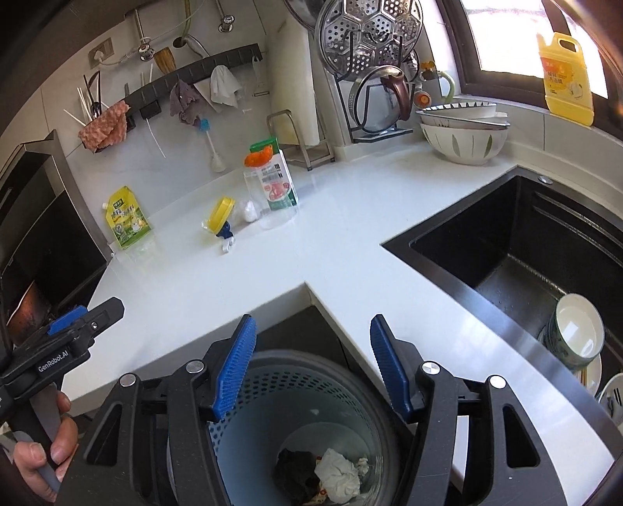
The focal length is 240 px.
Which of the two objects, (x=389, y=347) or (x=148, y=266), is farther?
(x=148, y=266)

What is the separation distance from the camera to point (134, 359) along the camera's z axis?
224 mm

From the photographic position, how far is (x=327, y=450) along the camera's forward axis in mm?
348

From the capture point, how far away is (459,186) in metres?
0.331

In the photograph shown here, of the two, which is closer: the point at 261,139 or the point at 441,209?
the point at 441,209

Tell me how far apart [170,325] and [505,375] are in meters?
0.348

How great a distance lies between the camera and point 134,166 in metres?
0.541

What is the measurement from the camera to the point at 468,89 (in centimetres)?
46.9

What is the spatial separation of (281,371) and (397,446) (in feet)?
0.567

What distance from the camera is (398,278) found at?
22.2cm

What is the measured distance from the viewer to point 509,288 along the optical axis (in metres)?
0.368

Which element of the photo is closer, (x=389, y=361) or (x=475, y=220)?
(x=389, y=361)

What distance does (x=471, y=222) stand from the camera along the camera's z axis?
0.977ft

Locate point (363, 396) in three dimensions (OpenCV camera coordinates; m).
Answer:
(0.049, 0.126, 0.203)

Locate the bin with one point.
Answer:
(249, 373)

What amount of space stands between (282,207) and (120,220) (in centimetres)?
57.8

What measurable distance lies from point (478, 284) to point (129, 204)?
95.7cm

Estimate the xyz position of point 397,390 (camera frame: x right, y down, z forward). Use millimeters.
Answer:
(30, 44, 73)
